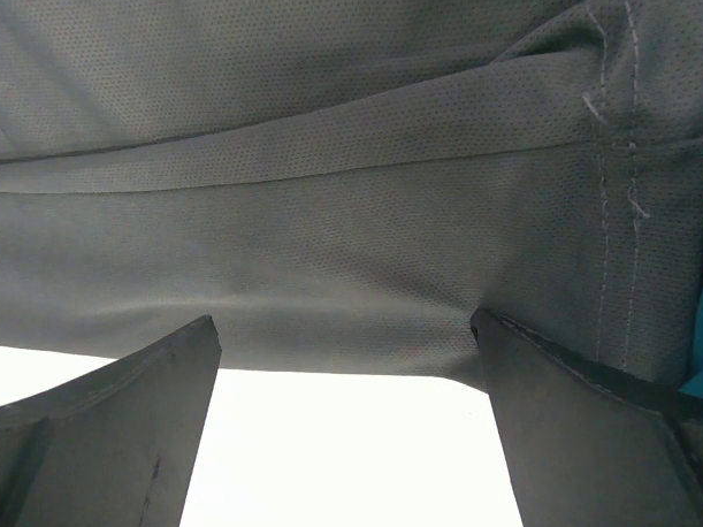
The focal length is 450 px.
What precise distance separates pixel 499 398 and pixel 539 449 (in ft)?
0.087

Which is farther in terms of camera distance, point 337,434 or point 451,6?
point 337,434

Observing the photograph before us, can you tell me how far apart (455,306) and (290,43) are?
9.7 centimetres

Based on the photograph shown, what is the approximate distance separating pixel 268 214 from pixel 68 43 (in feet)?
0.283

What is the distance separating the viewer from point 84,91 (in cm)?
15.6

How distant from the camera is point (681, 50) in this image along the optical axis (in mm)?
102

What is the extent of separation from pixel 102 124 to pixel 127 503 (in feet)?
0.429

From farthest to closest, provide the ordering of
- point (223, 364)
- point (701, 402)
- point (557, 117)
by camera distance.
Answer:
point (223, 364), point (557, 117), point (701, 402)

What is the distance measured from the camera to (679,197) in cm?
11.3

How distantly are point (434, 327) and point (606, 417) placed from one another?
0.278ft

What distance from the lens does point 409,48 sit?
0.413 feet

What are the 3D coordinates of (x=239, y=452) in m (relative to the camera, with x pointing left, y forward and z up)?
(0.061, 0.240, -0.103)

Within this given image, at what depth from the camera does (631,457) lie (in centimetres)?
6.8

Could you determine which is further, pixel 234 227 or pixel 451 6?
pixel 234 227

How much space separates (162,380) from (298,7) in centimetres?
10.6

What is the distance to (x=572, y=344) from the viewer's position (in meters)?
0.141

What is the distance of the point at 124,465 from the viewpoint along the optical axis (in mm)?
86

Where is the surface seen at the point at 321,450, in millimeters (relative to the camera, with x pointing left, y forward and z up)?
(15, 223, -94)

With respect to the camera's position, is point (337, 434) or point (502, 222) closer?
point (502, 222)

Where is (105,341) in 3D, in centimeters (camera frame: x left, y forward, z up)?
(12.1, 21.6, -3.8)

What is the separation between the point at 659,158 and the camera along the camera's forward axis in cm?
11.1

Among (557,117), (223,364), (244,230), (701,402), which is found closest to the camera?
(701,402)

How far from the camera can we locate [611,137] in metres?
0.114
